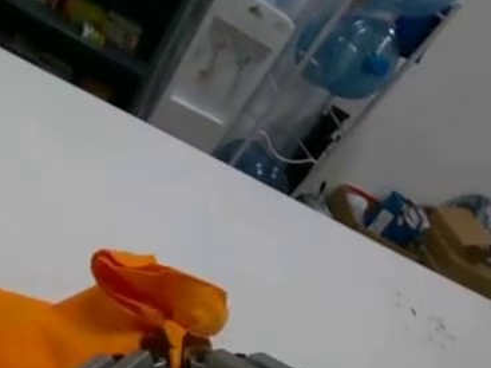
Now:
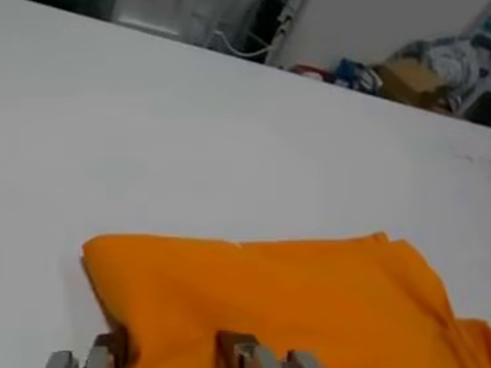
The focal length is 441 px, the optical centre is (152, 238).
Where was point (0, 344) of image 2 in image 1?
out of view
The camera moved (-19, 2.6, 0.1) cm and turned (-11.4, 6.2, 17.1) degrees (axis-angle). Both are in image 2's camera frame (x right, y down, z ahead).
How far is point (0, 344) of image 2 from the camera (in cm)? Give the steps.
Match in image 1: out of view, so can't triangulate
Estimated depth: about 21.5 cm
